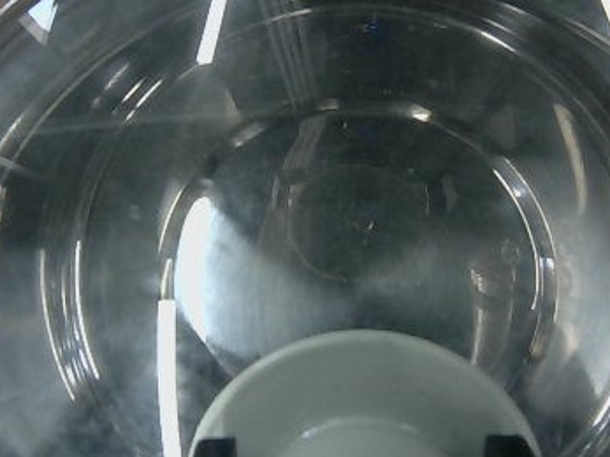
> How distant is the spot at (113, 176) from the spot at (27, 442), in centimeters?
Roughly 7.5cm.
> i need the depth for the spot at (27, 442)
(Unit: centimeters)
Roughly 22.3cm.
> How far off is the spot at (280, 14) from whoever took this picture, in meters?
Roughly 0.194m.
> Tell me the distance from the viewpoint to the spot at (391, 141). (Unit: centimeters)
Roughly 23.8cm.
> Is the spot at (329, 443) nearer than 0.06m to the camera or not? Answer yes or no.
No.
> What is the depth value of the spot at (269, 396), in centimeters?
Roughly 14.7cm.
